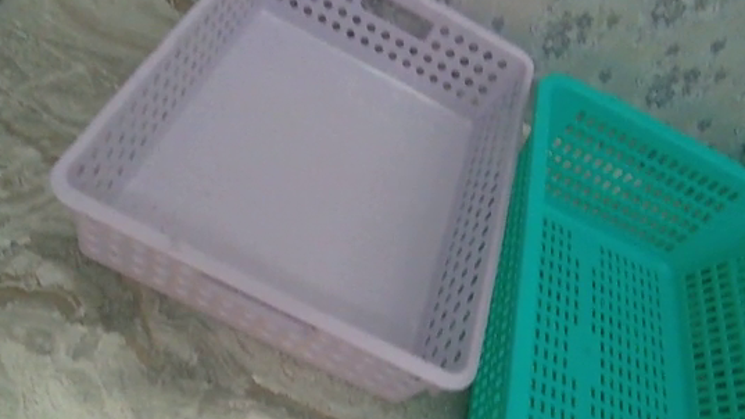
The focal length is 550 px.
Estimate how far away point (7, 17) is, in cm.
42.1
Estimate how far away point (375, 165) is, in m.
0.468
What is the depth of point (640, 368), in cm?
45.7
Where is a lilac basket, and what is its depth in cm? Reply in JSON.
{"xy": [279, 182], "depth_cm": 42.7}
